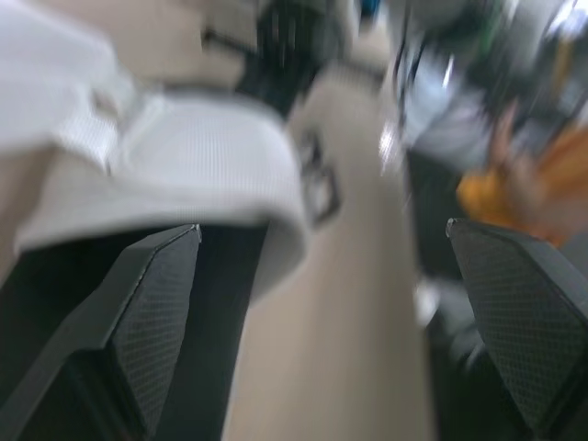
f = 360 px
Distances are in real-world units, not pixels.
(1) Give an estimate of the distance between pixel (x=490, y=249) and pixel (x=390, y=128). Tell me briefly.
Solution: roughly 0.34 meters
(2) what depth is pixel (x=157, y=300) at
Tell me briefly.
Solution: About 0.07 meters.
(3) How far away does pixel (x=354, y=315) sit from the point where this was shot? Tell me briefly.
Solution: 0.21 meters from the camera.
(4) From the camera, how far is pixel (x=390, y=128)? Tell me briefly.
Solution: Somewhere near 0.40 meters.
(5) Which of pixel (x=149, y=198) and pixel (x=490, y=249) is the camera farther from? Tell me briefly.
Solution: Farther: pixel (x=149, y=198)
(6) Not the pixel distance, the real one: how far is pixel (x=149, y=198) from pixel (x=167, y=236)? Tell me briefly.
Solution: About 0.04 meters.
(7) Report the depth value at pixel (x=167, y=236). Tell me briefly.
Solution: It's about 0.09 meters away.
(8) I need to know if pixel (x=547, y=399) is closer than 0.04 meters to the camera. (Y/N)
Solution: N
